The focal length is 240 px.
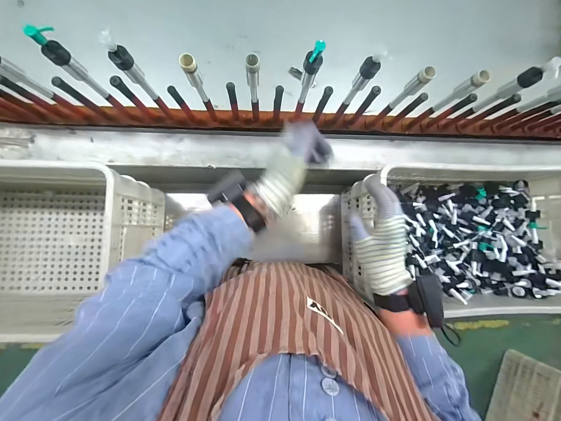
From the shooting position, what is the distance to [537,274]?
2.031 ft

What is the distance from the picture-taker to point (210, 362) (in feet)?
0.623

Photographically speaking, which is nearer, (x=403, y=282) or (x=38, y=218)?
(x=403, y=282)

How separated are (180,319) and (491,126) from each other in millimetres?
873

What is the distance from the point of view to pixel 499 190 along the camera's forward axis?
0.699 meters

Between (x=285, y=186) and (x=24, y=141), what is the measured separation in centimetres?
68.7

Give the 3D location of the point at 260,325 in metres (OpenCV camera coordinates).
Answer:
(-0.019, 0.111, 0.229)

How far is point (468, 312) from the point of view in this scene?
522 millimetres

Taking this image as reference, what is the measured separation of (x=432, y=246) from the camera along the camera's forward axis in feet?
2.254

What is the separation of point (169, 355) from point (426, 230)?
0.736m

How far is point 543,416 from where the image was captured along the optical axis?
117.7 cm

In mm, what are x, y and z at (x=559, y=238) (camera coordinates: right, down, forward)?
(741, 74, 634)

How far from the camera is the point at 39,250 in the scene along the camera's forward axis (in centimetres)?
73.5

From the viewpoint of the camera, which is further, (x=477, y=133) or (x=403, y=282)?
(x=477, y=133)

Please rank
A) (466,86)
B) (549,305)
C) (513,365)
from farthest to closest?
(513,365) → (549,305) → (466,86)

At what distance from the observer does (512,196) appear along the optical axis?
0.691 meters

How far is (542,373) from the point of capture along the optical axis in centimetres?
123.6

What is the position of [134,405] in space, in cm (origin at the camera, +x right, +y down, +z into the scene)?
(-9.3, 12.4, 15.2)

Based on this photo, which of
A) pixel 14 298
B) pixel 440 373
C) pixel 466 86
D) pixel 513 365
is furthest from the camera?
pixel 513 365

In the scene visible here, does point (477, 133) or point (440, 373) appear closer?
point (440, 373)

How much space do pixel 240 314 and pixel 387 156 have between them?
647 mm

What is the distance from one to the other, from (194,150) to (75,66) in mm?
266

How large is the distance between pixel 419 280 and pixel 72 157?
79.3 cm
